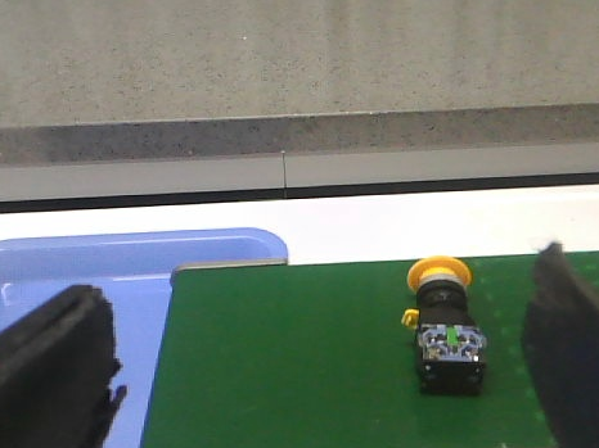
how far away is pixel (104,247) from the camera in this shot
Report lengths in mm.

523 mm

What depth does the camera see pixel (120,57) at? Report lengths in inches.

26.7 in

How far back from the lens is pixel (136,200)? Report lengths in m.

0.622 m

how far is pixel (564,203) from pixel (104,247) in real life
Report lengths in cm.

41.9 cm

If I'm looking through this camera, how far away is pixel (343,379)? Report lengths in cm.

36.3 cm

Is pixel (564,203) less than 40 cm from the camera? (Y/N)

N

